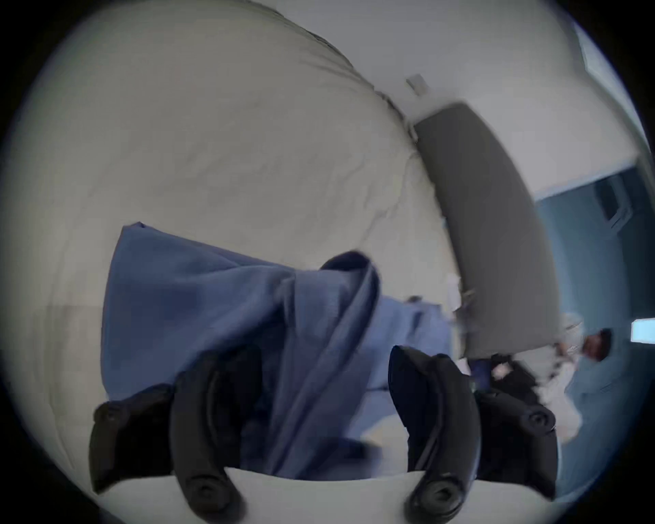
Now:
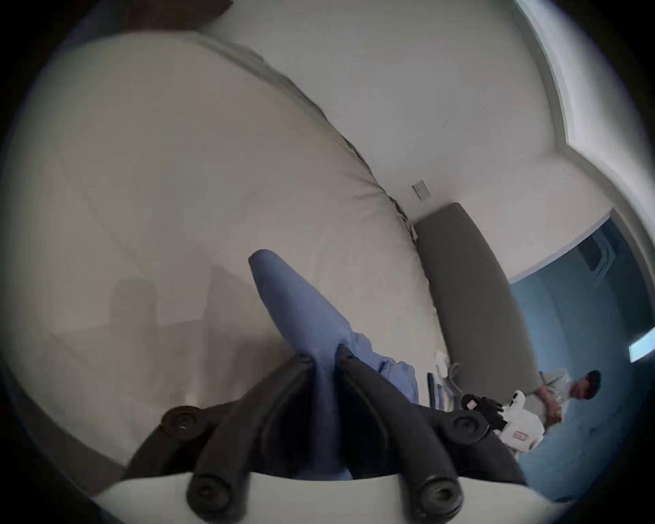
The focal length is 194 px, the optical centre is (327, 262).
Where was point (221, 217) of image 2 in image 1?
out of view
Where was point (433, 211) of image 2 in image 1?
[435, 112]
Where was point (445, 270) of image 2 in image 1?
[453, 175]
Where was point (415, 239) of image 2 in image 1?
[415, 141]
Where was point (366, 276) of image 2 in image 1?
[314, 131]
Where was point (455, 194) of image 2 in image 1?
[461, 92]
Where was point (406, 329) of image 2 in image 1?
[404, 232]
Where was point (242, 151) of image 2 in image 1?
out of view
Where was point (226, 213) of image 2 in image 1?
out of view
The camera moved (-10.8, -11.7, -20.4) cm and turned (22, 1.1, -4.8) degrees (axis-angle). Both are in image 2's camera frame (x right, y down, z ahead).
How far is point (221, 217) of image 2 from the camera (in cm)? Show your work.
In image 1: out of view, so can't triangulate
Depth by eye ≈ 22.4 cm
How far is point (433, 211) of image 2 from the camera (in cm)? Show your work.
In image 1: (435, 112)
Lens distortion: too large to triangulate
Depth by eye ≈ 150.4 cm
